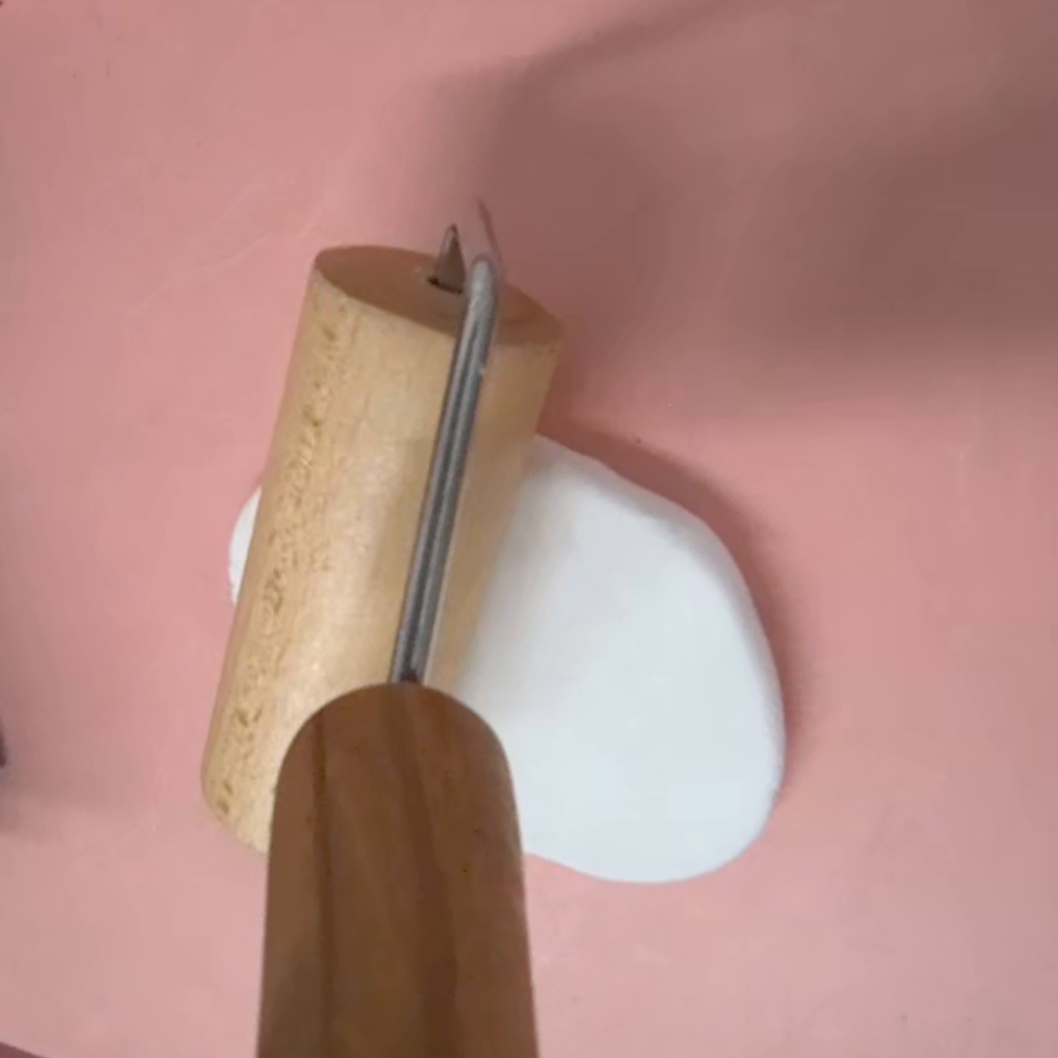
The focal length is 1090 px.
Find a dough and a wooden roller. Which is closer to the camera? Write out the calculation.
Dough: at (617, 673), depth ~ 18.7 cm
Wooden roller: at (380, 322), depth ~ 15.1 cm
Depths: 15.1 < 18.7
Answer: wooden roller
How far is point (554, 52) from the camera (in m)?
0.182
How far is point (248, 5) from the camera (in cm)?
21.2
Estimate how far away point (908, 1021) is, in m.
0.177
